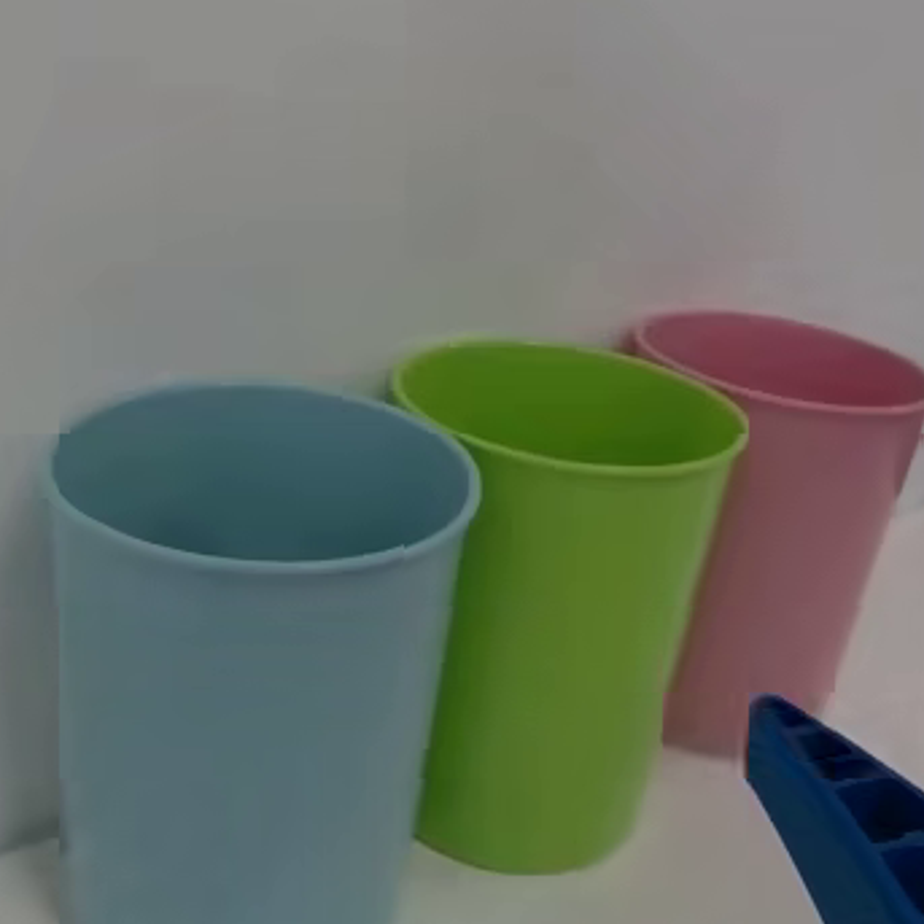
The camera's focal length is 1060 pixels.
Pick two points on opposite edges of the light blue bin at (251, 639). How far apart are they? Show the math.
True span: about 14.2 cm
Edge pixels: (63, 708), (432, 708)
Span in pixels = 432 - 63 = 369 px
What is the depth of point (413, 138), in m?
0.497
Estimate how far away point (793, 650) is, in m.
0.583
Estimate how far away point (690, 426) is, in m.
0.528
